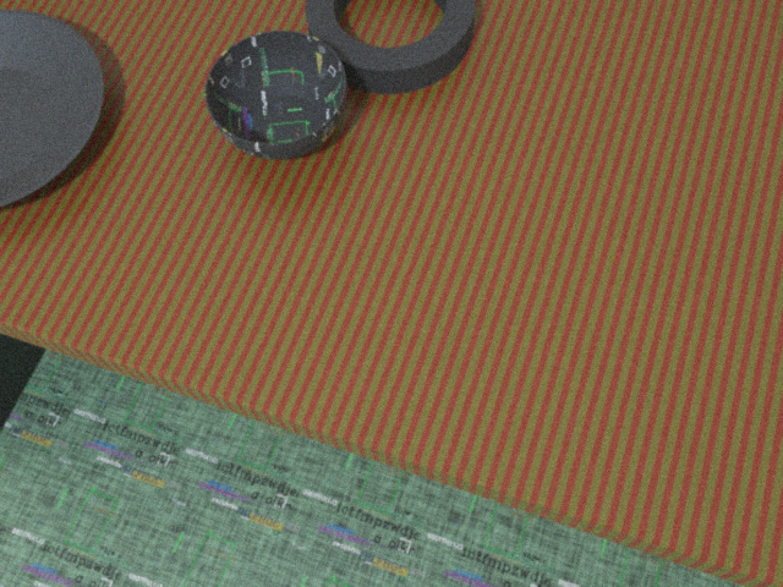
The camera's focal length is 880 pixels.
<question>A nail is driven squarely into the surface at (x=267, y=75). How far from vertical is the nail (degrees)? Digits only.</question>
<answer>52</answer>
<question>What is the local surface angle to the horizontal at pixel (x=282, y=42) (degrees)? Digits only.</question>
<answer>82</answer>
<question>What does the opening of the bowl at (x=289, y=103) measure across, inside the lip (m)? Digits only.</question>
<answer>0.086</answer>
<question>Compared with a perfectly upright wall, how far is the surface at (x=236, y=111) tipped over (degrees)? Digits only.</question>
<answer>42</answer>
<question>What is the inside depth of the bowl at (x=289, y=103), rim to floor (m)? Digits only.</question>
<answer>0.039</answer>
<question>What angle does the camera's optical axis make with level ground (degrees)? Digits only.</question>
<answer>65</answer>
